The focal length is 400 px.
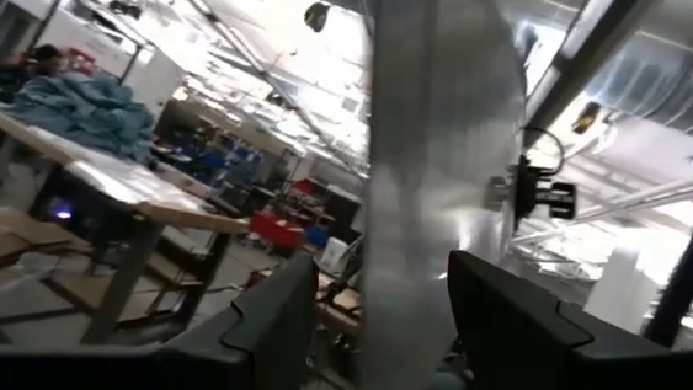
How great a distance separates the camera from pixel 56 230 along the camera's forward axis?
2066mm

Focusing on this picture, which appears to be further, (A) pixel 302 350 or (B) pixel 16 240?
(B) pixel 16 240

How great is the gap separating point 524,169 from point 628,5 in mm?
1348

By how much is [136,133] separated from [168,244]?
0.547m

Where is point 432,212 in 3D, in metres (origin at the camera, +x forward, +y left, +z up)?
(0.111, -0.024, -0.005)

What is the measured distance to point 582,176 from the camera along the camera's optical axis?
3.957 meters

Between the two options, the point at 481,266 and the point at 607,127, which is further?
the point at 607,127

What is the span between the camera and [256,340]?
0.060 meters

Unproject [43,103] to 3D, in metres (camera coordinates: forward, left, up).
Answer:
(1.715, 1.306, 0.393)

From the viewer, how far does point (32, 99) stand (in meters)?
1.738

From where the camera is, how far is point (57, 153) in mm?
1459

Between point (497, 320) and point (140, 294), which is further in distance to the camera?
point (140, 294)

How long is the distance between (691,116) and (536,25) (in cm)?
102.3

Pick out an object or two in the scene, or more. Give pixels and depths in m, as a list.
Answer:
- sheet (438, 174): 0.113 m

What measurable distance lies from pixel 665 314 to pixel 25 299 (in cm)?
289.9

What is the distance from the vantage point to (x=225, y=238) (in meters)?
2.004

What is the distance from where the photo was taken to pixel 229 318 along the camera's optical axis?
68 mm

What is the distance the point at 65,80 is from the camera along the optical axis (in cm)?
180.8
